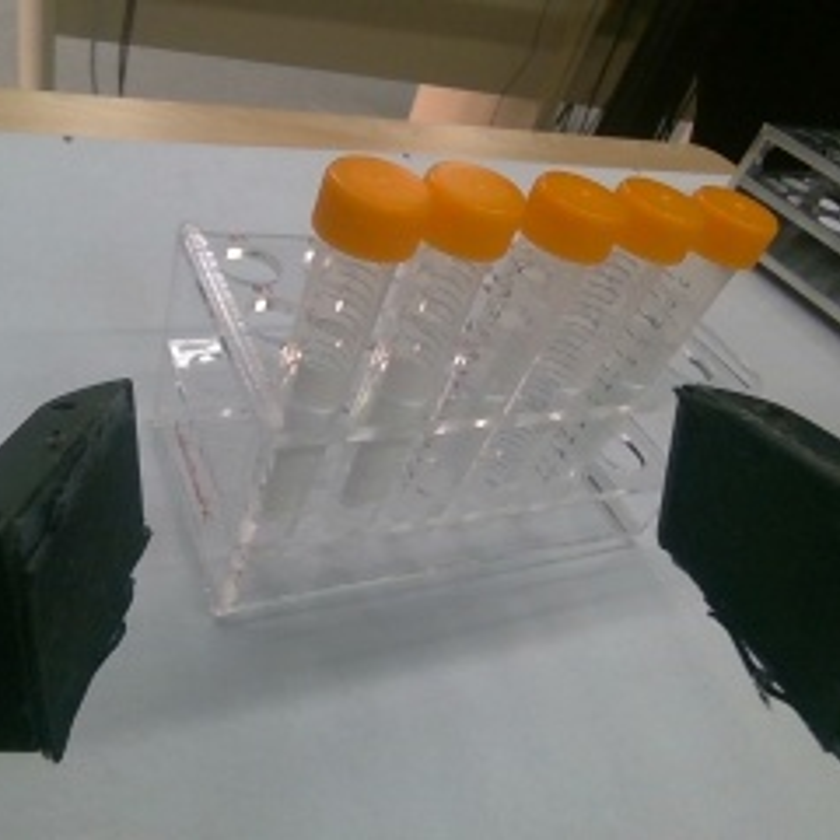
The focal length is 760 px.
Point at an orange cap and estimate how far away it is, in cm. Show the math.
Position in the image: (369, 218)
Edges: (321, 196), (426, 222)
Apparent span = √((426 − 321)² + (222 − 196)²) = 108 px
True span ≈ 2.0 cm
Depth = focal length × true span / apparent span = 760 × 2.0 / 108 = 14.1 cm
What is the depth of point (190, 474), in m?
0.23
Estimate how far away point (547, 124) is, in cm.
182.1
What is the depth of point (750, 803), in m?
0.20
